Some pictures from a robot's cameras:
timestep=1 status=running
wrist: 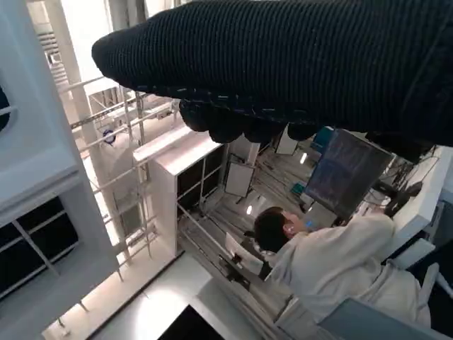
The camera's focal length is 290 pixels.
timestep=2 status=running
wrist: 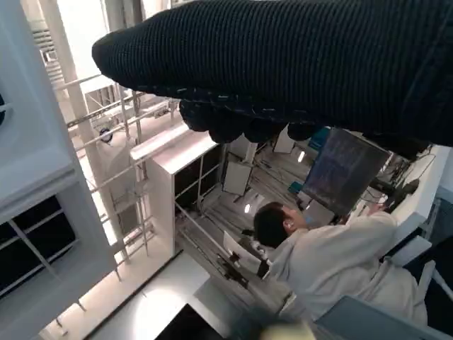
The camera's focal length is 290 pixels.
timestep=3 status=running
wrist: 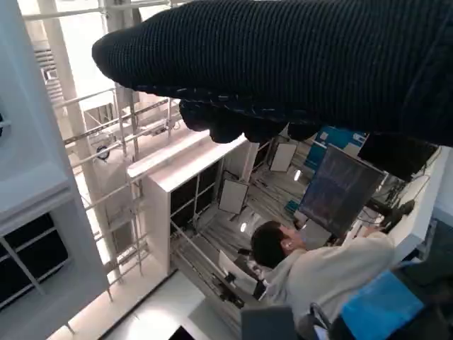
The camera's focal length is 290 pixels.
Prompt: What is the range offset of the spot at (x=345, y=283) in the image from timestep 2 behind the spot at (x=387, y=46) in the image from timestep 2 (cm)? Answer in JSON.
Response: {"estimate_cm": 86.5}

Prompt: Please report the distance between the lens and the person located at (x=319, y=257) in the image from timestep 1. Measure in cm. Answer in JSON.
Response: {"estimate_cm": 102.5}

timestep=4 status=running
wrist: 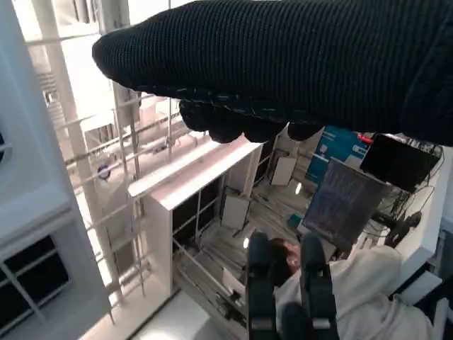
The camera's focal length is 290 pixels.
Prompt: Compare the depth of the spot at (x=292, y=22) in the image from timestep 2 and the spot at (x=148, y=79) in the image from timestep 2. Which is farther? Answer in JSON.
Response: {"estimate": "spot at (x=148, y=79) in the image from timestep 2"}

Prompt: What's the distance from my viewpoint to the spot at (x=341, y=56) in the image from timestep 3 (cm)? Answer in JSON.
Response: {"estimate_cm": 5.8}

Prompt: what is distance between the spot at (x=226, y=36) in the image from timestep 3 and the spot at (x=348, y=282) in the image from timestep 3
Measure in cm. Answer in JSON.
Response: {"estimate_cm": 93.4}

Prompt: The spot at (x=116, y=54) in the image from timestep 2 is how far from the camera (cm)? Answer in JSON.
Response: {"estimate_cm": 8.2}

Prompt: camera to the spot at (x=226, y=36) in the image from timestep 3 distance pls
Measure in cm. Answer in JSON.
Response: {"estimate_cm": 6.7}

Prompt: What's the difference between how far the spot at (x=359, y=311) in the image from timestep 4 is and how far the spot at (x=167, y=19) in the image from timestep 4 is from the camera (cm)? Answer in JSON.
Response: {"estimate_cm": 62.2}

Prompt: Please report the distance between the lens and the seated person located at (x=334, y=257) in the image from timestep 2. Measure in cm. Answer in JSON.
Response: {"estimate_cm": 94.2}

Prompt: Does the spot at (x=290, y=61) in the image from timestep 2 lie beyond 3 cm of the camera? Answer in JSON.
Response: {"estimate": true}

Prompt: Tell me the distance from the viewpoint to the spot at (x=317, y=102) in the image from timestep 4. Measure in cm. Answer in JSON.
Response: {"estimate_cm": 6.4}

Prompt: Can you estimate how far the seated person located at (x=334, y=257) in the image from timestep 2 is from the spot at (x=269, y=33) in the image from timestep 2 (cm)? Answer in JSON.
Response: {"estimate_cm": 100.0}

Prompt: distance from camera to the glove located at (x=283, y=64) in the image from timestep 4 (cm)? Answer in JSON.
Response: {"estimate_cm": 6.3}

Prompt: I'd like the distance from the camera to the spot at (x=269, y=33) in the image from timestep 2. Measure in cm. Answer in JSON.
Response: {"estimate_cm": 6.3}

